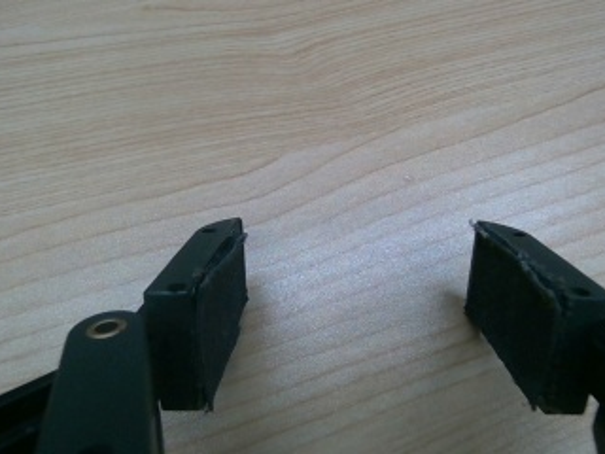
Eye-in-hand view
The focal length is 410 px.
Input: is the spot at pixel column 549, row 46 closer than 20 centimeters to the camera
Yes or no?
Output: yes
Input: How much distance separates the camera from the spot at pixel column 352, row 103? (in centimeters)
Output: The spot at pixel column 352, row 103 sits about 14.3 centimeters away.
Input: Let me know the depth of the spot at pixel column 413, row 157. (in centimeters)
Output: The depth is 13.0 centimeters.
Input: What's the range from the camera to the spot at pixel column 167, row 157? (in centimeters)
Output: 13.3 centimeters.
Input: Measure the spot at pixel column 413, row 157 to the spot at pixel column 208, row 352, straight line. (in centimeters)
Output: I get 9.0 centimeters.
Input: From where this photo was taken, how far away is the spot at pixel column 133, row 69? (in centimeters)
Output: It's about 15.5 centimeters away.
